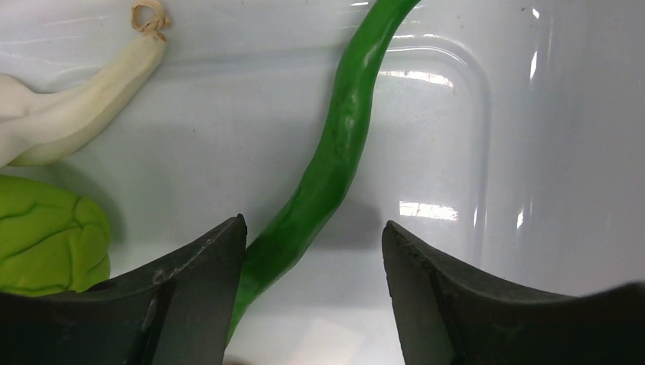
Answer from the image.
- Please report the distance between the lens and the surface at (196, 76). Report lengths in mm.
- 136 mm
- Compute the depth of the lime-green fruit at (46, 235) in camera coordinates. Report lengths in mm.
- 114 mm
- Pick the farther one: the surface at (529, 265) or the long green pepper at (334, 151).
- the surface at (529, 265)
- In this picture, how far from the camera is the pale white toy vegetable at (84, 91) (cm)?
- 12.7 cm
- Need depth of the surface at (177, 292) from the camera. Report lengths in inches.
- 3.2 in
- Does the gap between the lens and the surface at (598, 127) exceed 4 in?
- yep
